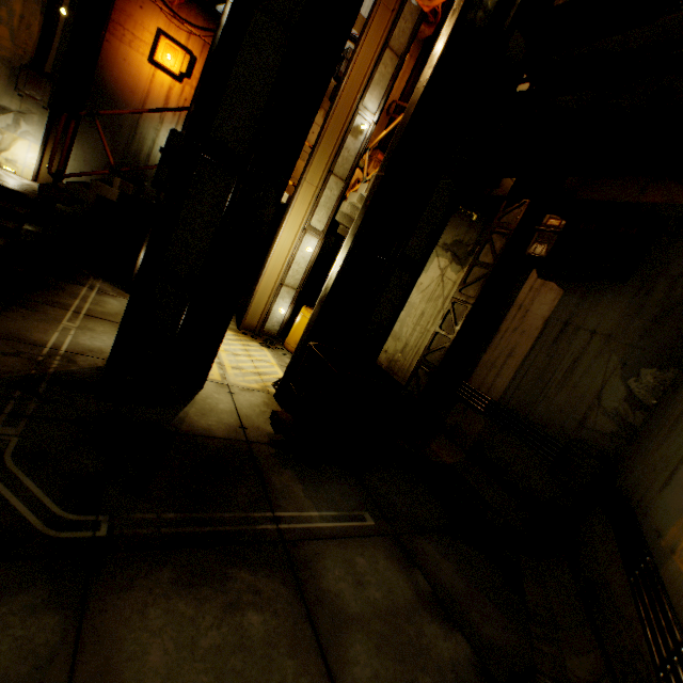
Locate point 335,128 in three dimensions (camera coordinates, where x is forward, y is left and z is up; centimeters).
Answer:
(799, 14, 498)

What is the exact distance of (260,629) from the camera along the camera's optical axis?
2.40 m

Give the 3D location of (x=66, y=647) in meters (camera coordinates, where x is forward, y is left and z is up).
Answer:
(1.87, 1.50, -1.67)

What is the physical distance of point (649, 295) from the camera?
4852mm

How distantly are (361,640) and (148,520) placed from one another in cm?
193

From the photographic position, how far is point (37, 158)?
7738mm

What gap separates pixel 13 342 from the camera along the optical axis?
4.12 meters

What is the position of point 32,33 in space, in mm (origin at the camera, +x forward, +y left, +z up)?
(7145, 6464, 6441)

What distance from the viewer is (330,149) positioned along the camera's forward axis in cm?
812

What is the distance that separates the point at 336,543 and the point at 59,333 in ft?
15.2

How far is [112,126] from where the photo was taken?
8242mm

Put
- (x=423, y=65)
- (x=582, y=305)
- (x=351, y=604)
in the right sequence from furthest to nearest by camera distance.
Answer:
(x=423, y=65) > (x=582, y=305) > (x=351, y=604)

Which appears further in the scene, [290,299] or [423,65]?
[423,65]

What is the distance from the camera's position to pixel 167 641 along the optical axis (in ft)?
6.86

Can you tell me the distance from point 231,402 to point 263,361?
91.3 inches

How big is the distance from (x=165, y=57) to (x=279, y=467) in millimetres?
9694

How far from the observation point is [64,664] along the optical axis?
1806mm

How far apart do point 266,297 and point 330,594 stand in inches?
277

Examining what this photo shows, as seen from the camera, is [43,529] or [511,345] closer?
[43,529]

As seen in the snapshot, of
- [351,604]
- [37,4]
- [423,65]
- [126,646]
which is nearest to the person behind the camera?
[126,646]

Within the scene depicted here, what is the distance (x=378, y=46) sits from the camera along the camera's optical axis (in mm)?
7633

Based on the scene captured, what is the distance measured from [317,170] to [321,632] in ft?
27.6

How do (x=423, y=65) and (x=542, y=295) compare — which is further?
(x=423, y=65)
